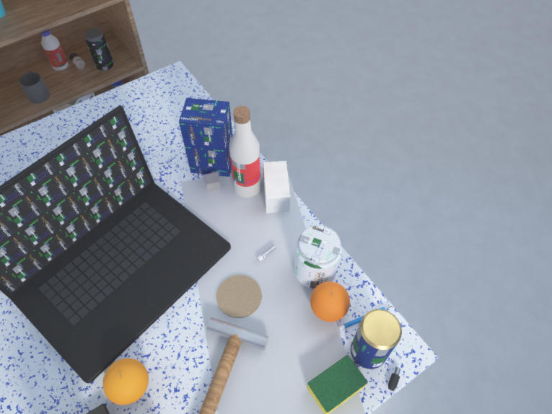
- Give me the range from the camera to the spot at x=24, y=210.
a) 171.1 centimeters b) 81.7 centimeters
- b
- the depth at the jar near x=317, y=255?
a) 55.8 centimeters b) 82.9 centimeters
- b
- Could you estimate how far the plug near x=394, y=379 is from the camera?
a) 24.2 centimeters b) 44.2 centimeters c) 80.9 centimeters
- c
